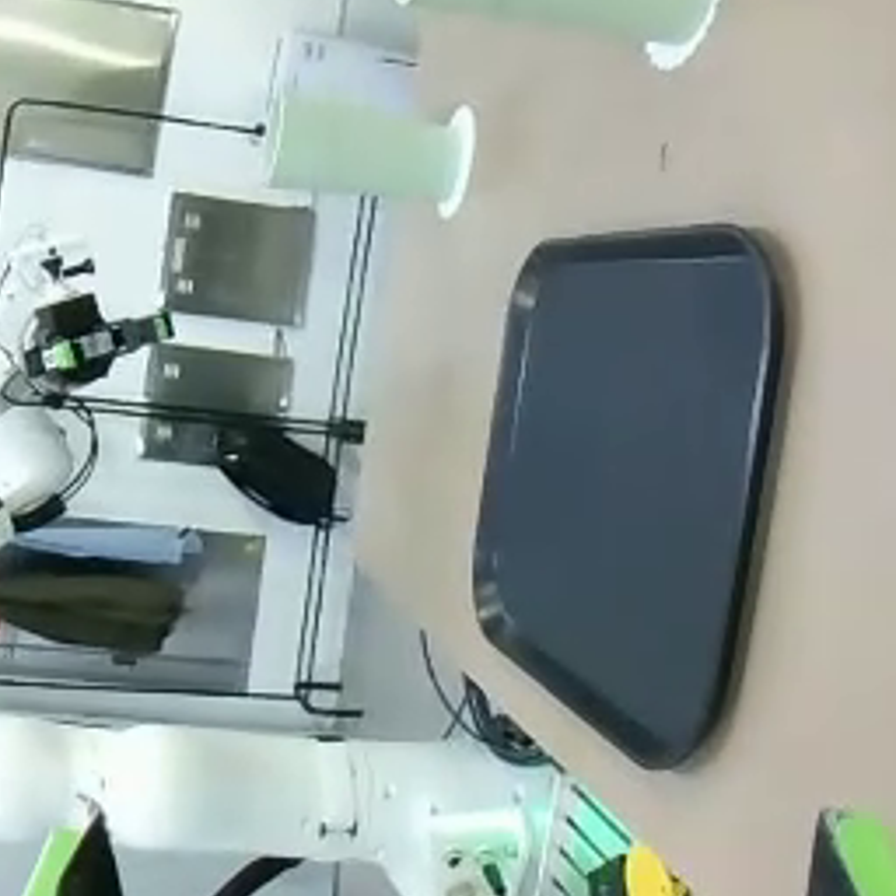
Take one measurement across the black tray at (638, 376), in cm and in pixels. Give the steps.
Physical span ≈ 26.4 cm
Edge pixels: (588, 719), (662, 231)
Apparent span = √((662 - 588)² + (719 - 231)²) = 494 px
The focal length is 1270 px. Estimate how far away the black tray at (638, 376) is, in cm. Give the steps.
Distance from the camera = focal length × physical span / apparent span = 1270 × 26.4 / 494 = 67.9 cm
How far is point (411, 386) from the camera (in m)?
1.106
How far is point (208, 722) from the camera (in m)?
4.450
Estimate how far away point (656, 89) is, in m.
0.690
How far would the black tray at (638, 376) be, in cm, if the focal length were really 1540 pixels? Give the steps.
Distance from the camera = focal length × physical span / apparent span = 1540 × 26.4 / 494 = 82.3 cm
